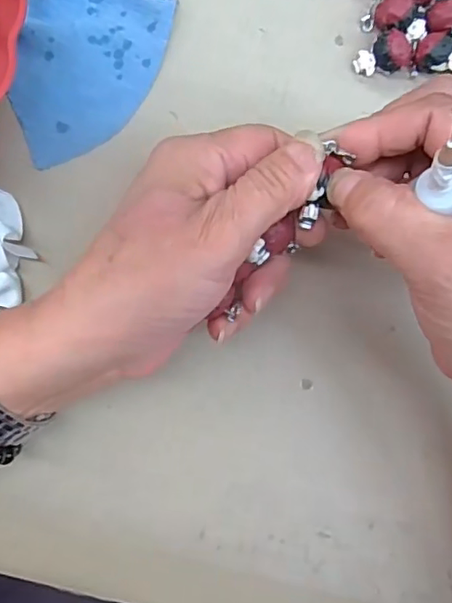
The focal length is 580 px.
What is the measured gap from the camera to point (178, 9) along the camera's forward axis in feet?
0.94

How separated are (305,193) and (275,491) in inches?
5.56

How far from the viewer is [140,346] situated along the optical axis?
0.21 metres

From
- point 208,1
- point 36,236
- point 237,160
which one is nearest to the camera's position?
point 237,160

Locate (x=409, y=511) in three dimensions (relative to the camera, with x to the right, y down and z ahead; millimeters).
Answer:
(86, 98, 284)

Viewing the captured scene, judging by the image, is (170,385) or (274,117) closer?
(170,385)

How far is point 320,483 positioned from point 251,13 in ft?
0.79

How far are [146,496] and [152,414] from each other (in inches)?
1.44

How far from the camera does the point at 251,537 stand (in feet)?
0.90

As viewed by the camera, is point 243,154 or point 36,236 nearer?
point 243,154

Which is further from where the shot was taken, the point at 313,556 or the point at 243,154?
the point at 313,556

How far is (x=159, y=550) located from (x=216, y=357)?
9.0cm

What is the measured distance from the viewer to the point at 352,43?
0.31m

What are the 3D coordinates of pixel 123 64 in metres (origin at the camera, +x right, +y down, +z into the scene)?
(-0.051, -0.117, 0.278)

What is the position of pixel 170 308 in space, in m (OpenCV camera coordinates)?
(-0.019, 0.002, 0.201)

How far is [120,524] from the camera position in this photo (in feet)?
0.88

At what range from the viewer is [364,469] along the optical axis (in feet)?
0.93

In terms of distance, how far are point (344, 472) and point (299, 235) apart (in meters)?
0.12

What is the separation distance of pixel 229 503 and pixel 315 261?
0.12 meters

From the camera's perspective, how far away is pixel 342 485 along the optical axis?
0.924ft

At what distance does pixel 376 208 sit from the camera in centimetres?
20.3

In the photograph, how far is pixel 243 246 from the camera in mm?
207

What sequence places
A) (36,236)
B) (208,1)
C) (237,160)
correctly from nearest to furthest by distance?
(237,160) < (36,236) < (208,1)
